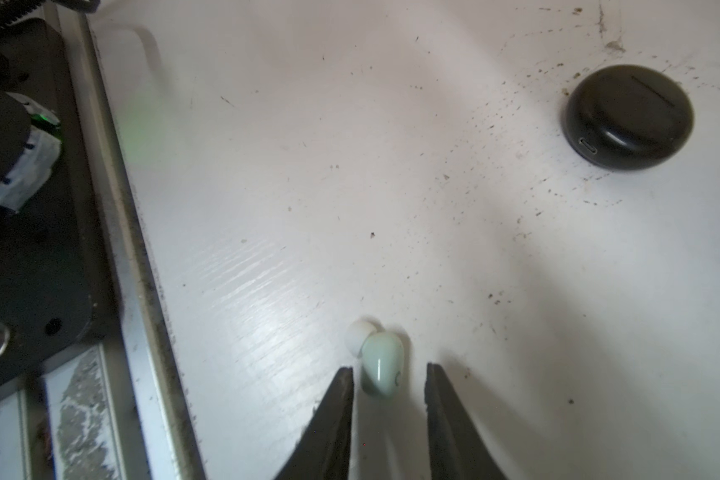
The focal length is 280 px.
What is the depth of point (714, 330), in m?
0.108
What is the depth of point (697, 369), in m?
0.103
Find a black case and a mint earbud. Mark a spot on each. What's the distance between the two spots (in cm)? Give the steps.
Black case: at (628, 115), depth ≈ 12.0 cm
Mint earbud: at (381, 365), depth ≈ 10.1 cm
Offset in the image plane ≈ 13.8 cm
Depth offset = 12.0 - 10.1 = 1.9 cm
Distance = √(offset in the image plane² + depth offset²) = √(13.8² + 1.9²) = 13.9 cm
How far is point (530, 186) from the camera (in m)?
0.132
